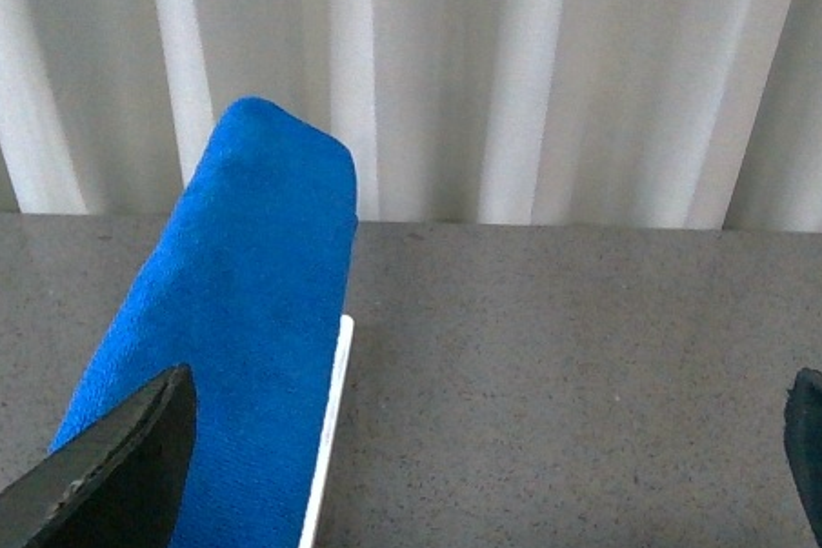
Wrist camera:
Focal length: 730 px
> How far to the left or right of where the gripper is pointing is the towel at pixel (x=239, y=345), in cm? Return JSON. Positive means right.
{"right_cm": -7.9}
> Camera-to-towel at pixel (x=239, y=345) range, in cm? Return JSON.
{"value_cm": 28.8}
